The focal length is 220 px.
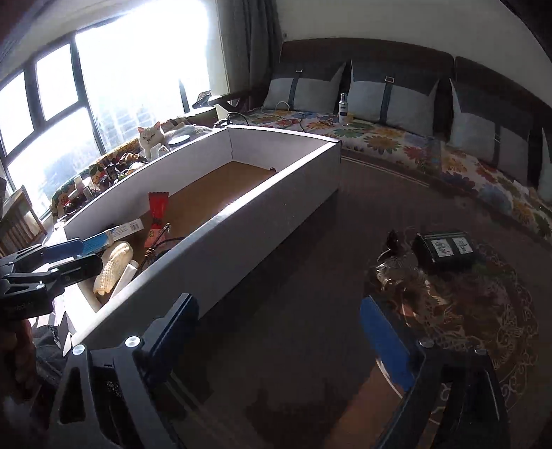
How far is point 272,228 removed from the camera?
0.29 metres

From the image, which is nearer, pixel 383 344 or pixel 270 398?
pixel 383 344

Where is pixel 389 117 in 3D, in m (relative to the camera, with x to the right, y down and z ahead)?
(0.620, -0.598, 0.975)

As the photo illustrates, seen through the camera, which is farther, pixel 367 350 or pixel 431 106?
pixel 431 106

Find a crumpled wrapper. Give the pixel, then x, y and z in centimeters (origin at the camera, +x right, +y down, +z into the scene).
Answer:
(394, 265), at (12.6, 4.2, 20.4)

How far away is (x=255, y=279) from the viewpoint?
0.28 meters

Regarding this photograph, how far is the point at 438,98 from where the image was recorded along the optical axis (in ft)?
2.70

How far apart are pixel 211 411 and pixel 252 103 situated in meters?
1.78

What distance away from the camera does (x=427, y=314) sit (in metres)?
0.20

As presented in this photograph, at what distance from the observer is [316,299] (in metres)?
0.24

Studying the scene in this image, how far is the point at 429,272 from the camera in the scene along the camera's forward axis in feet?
0.78

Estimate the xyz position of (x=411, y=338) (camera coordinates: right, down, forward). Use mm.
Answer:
(53, 43, 63)

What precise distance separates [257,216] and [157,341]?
0.20 m

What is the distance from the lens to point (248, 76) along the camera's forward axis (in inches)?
58.04

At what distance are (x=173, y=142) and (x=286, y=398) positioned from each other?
810 mm

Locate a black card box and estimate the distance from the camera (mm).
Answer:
(444, 249), 232 mm

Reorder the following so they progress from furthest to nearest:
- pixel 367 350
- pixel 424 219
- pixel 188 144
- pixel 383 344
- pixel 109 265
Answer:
pixel 188 144 → pixel 424 219 → pixel 109 265 → pixel 367 350 → pixel 383 344

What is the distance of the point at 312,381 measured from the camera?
0.559 ft

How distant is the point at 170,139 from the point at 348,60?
1213mm
